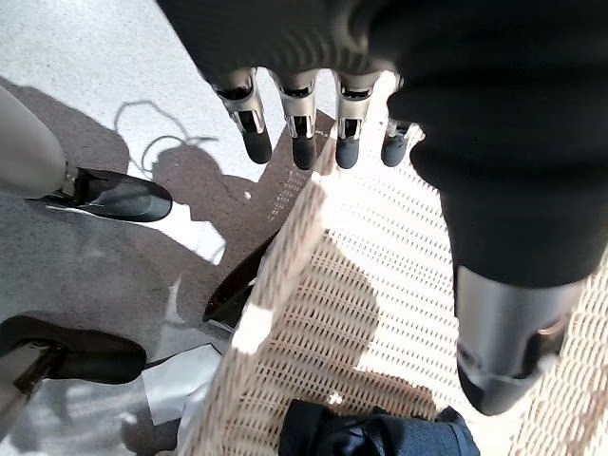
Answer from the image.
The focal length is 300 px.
Pixel x=225, y=259 appears at a camera distance of 516 mm.
The picture puts pixel x=130, y=161 at a depth of 452 mm.
Pixel x=348, y=343 and pixel x=347, y=32 sit about 232 mm from each other.
The depth of pixel x=348, y=343 is 255 mm.
Of pixel x=7, y=147 and pixel x=589, y=409, the lower depth value goes to pixel x=7, y=147.
In the comparison between pixel x=133, y=334 and pixel x=347, y=32, the closer to the camera is pixel x=347, y=32.
The distance from pixel x=589, y=409 to pixel x=130, y=161 is 614 mm.
Taking depth into account, pixel x=225, y=259 and pixel x=133, y=334 are 180 mm apart.
